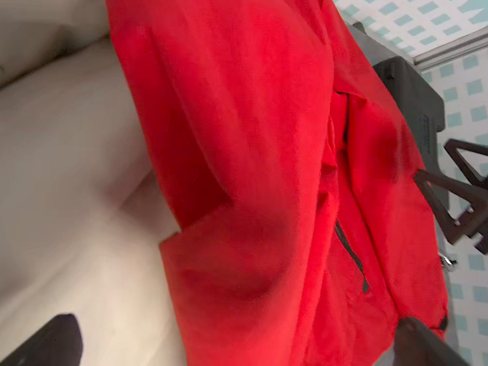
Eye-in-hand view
1. What is the fingertip distance to the zip at x=354, y=257 (cm)? A rough figure will do.
43
